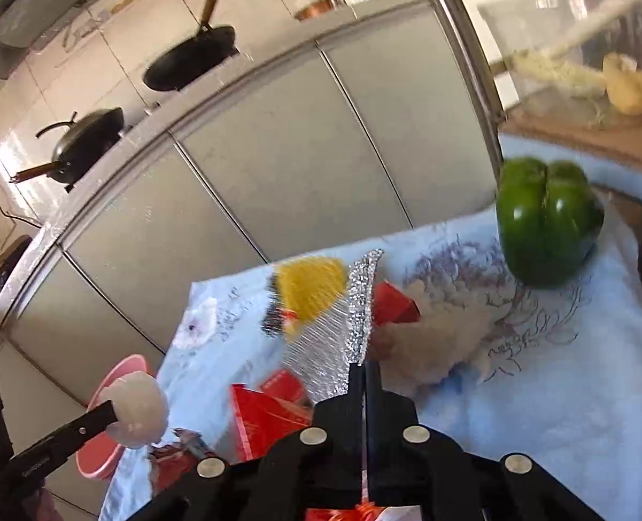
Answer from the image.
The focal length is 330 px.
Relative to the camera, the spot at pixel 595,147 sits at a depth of 0.223 m.
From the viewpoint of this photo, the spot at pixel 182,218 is 0.722 m away.
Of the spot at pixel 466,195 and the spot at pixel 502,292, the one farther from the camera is the spot at pixel 466,195.
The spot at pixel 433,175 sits 0.895 m from the camera.
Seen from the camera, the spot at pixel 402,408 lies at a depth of 0.091 m.
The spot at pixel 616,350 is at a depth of 0.130 m.
